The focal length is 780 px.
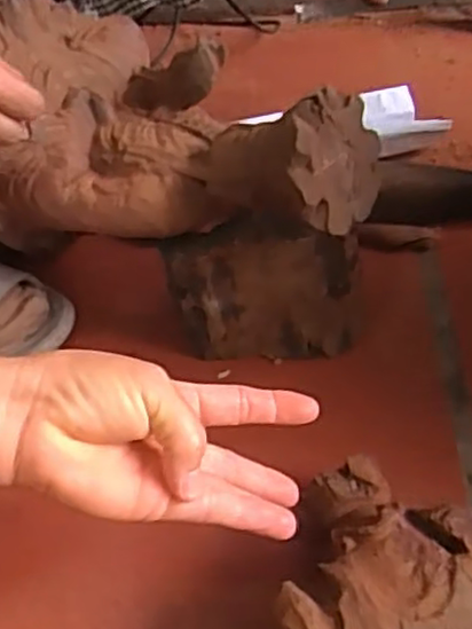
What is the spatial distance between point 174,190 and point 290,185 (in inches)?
3.76

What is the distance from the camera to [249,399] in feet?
1.316

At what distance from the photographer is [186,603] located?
50.8cm

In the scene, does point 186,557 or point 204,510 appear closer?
point 204,510

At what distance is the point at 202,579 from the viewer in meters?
0.514

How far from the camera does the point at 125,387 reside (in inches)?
13.15

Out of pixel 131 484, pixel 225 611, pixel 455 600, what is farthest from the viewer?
pixel 225 611

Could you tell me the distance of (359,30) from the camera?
3.341 feet

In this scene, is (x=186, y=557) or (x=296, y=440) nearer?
(x=186, y=557)

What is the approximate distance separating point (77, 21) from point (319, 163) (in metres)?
0.291

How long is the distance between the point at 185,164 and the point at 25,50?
172mm

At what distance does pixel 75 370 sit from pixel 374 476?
0.780 ft

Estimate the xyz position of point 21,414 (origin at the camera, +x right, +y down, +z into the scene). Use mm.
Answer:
(-89, 41, 329)

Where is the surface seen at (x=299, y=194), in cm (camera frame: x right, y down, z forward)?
(3.9, -7.3, 46.7)

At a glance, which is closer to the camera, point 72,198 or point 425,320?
point 72,198

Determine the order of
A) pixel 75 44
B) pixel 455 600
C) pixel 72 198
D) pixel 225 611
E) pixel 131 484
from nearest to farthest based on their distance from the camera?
pixel 131 484, pixel 455 600, pixel 225 611, pixel 72 198, pixel 75 44

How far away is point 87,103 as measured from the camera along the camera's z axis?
59.1 centimetres

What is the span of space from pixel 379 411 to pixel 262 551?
0.523ft

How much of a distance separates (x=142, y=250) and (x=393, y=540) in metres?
0.398

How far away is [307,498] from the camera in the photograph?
0.510 meters

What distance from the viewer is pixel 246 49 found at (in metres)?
1.024

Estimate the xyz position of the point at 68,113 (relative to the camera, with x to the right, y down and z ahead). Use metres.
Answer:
(-0.126, -0.152, 0.580)

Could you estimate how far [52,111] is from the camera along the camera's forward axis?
579 millimetres
